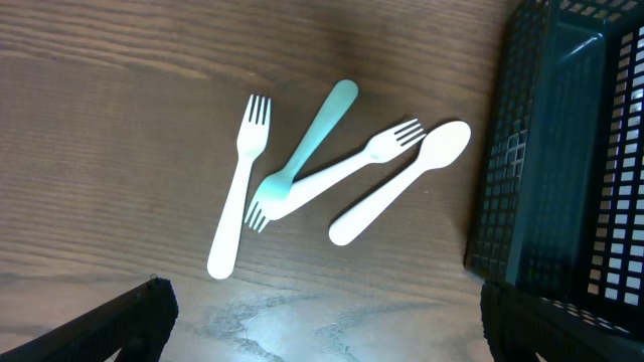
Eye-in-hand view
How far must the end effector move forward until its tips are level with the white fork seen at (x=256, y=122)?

8.6 in.

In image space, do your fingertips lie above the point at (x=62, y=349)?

Yes.

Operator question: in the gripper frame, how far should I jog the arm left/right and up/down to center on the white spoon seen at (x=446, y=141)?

Right 4.4 in and down 1.0 in.

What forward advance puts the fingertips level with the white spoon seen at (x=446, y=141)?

8.5 in.

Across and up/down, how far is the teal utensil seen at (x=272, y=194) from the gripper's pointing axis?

Left 1.8 in and down 2.5 in.

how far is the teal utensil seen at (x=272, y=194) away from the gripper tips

7.7 in.

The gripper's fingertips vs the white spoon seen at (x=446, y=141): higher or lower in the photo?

Lower.

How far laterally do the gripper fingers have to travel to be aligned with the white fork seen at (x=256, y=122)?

Left 2.4 in.

